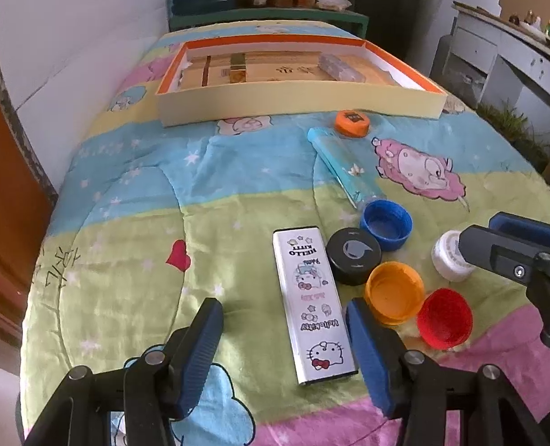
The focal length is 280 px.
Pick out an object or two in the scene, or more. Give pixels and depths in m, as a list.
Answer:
- blue cap (386,226): 0.155 m
- black cap (353,253): 0.134 m
- light blue tube (343,168): 0.176 m
- red cap (444,318): 0.114 m
- orange cap (395,291): 0.127 m
- white Hello Kitty tin (312,300): 0.119 m

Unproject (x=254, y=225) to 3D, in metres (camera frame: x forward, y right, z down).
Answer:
(0.156, -0.012, 0.001)

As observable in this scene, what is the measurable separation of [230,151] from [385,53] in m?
0.318

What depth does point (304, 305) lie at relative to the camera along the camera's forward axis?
11.8 cm

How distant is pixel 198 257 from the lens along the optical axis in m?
0.141

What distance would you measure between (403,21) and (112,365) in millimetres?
2560

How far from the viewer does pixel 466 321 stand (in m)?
0.108

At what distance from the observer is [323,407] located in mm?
96

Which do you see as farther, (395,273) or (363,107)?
(363,107)

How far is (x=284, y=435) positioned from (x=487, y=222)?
0.641 feet

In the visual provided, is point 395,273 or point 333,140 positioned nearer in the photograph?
point 395,273

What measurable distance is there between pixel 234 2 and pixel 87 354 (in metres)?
1.194

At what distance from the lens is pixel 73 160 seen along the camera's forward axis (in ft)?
0.673

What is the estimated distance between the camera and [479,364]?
0.100 metres

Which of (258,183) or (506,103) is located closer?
(258,183)

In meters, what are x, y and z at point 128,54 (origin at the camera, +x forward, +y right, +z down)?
(0.377, -0.265, -0.304)

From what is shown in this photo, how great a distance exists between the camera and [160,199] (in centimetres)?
16.7

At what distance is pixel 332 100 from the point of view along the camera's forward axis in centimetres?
23.6
